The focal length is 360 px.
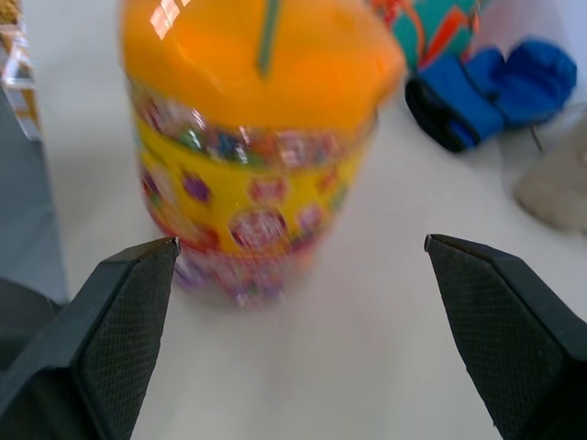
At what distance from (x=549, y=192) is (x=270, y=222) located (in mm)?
394

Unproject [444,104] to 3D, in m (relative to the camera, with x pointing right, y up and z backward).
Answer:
(0.216, 0.159, -0.488)

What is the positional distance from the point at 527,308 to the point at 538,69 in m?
0.675

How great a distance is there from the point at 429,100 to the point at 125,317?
0.527m

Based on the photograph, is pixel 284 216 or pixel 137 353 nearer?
pixel 137 353

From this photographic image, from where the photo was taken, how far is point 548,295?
0.066 m

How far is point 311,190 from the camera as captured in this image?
7.35 inches

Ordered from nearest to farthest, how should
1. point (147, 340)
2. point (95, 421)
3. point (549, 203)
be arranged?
point (95, 421) < point (147, 340) < point (549, 203)

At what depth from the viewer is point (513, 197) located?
0.466 meters

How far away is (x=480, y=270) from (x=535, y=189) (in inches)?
17.65

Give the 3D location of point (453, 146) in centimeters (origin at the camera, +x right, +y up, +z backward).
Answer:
(22.9, 10.2, -49.0)

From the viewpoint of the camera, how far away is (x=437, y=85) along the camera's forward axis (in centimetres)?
49.1

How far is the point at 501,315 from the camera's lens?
0.230ft

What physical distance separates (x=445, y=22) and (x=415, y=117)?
0.209 metres

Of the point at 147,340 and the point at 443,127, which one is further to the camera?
the point at 443,127

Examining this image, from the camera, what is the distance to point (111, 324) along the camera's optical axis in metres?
0.064

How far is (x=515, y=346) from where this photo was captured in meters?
0.066

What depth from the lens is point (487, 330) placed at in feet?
0.243

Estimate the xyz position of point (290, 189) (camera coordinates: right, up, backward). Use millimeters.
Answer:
(2, 16, -181)

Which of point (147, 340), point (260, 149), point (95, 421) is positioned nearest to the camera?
point (95, 421)

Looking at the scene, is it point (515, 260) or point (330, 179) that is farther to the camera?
point (330, 179)

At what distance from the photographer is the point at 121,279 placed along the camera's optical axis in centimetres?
7.1

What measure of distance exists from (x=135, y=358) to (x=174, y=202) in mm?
137
